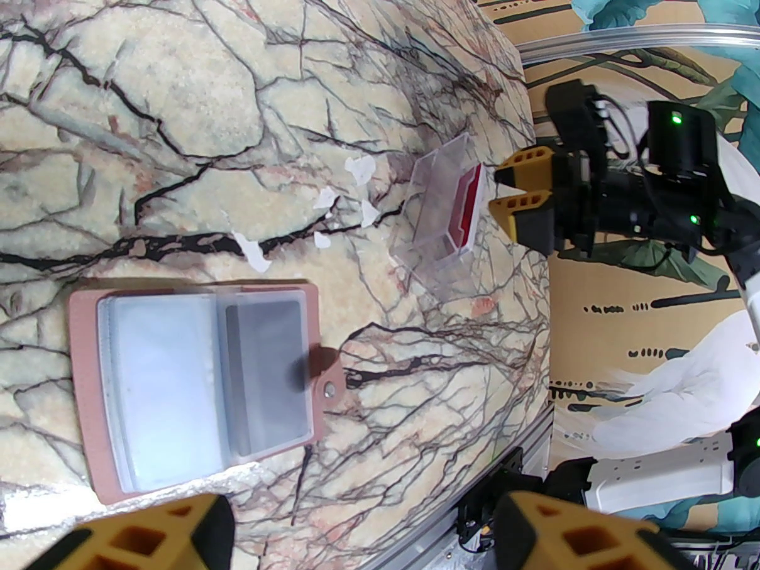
### Judging by the photo, is the black card at x=264, y=371 more to the left or more to the right than the red card at x=467, y=207?
left

### Considering only the image's vertical axis, to reach the red card at x=467, y=207, which way does the black card at x=264, y=371 need to move?
up

